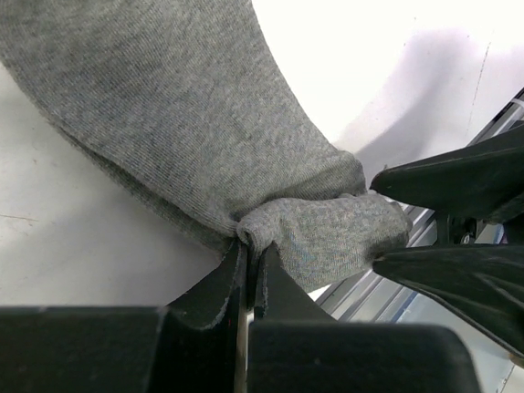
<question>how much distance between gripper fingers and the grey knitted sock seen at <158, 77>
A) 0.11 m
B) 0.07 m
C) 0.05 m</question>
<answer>B) 0.07 m</answer>
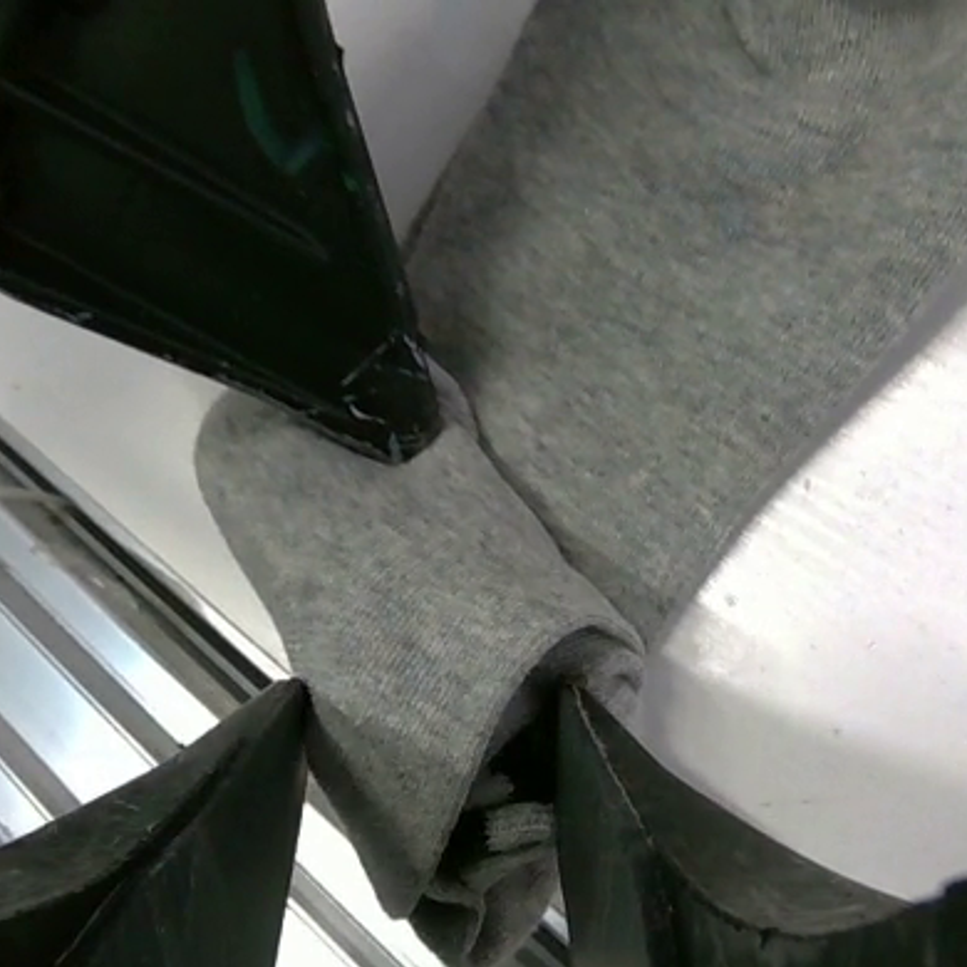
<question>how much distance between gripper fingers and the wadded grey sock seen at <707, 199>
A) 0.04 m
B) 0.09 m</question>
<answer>B) 0.09 m</answer>
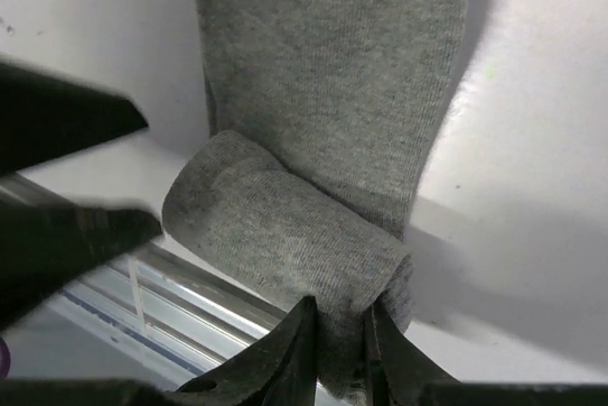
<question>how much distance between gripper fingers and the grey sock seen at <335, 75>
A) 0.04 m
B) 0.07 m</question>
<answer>B) 0.07 m</answer>
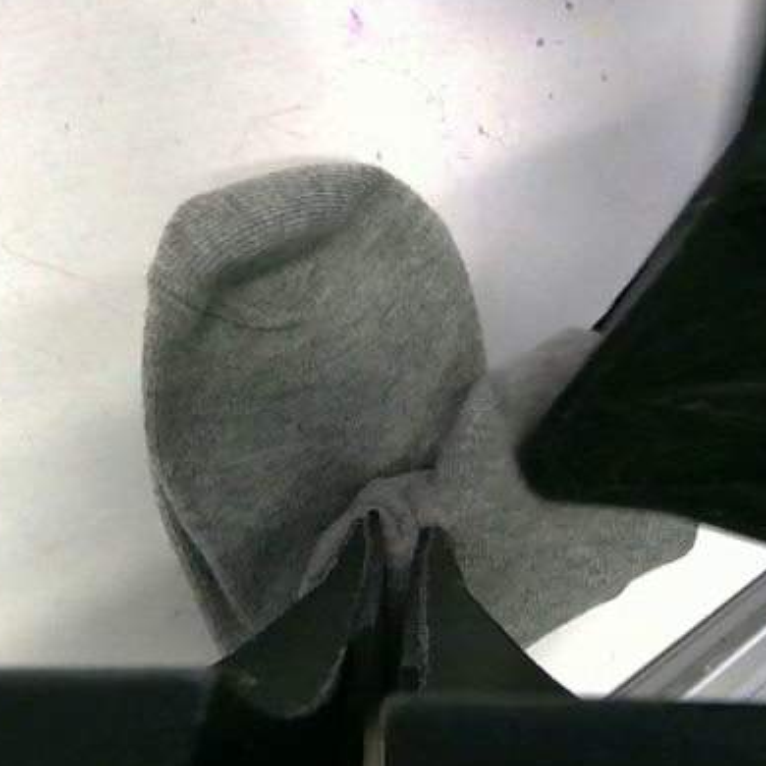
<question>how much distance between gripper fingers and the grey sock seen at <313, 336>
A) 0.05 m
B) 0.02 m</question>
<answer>A) 0.05 m</answer>
